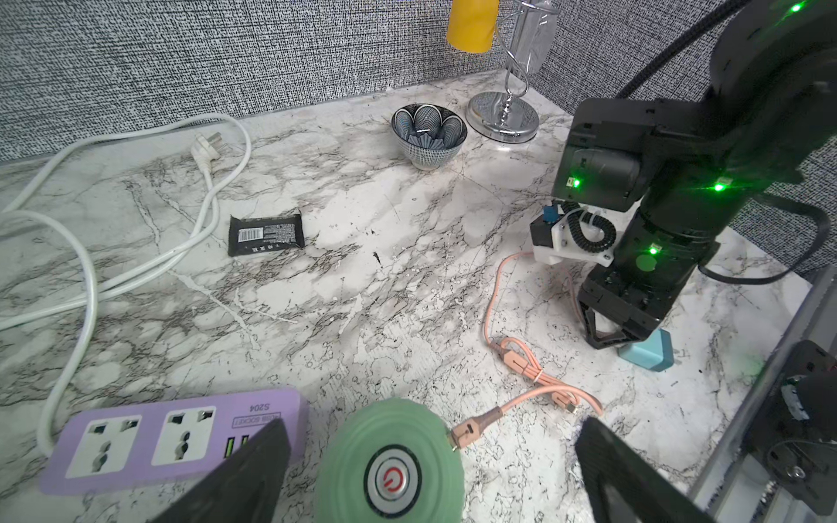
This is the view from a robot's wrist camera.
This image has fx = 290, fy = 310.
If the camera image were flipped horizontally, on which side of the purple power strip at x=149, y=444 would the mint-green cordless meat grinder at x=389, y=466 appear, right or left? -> Left
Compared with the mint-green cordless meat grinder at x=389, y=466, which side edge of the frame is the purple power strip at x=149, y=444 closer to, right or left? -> Left
